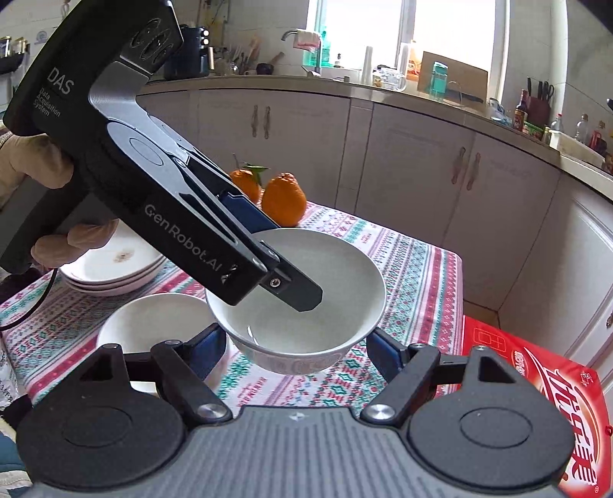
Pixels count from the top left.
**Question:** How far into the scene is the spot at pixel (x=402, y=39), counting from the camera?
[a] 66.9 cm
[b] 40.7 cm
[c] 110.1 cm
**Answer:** c

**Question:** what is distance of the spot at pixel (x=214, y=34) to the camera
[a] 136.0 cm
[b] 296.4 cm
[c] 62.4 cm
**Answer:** a

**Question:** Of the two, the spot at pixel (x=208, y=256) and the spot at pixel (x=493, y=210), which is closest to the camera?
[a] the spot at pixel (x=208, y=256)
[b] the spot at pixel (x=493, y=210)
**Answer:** a

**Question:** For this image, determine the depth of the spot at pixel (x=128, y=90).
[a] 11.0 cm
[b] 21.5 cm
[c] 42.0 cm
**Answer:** a

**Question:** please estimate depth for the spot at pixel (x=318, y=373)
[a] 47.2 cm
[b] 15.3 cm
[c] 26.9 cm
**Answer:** c

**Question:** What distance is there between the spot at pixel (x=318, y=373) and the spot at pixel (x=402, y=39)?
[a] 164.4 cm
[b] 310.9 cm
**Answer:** a

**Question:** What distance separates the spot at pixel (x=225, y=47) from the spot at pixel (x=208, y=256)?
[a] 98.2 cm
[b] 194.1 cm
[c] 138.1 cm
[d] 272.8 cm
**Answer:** b

